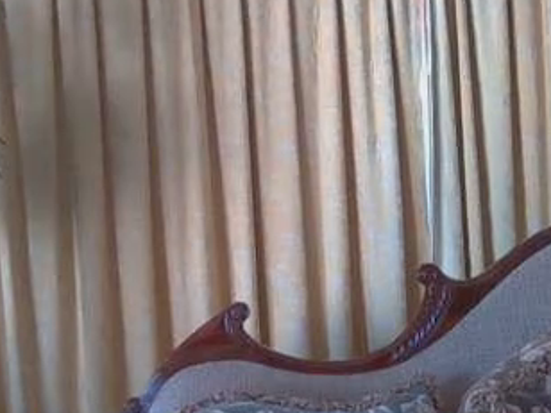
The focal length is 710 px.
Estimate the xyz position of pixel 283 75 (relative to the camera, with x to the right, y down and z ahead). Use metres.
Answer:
(0.025, -0.462, 2.579)

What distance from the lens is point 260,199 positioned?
2.564m

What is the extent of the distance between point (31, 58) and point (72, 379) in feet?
3.889

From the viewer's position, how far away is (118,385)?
253.9cm

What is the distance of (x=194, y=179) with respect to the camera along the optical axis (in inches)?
100.92

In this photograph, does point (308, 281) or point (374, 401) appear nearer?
point (374, 401)

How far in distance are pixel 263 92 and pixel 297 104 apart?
0.130 m

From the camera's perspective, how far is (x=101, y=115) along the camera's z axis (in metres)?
2.559

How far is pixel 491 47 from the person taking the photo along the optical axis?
8.675ft

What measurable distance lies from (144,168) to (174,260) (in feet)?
1.144

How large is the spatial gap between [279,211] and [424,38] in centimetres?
80.7

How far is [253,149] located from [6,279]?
3.327ft

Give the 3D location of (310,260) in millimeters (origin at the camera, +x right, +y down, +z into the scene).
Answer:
(124, 198, 2560)

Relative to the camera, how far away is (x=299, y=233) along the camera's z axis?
2551 millimetres

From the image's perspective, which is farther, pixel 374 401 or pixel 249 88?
pixel 249 88

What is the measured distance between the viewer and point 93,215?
254.8cm

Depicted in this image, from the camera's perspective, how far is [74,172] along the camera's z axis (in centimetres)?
254.6

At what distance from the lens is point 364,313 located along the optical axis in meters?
2.565

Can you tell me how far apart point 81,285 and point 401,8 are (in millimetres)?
1527

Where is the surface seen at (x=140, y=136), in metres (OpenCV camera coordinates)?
(-0.491, -0.249, 2.564)
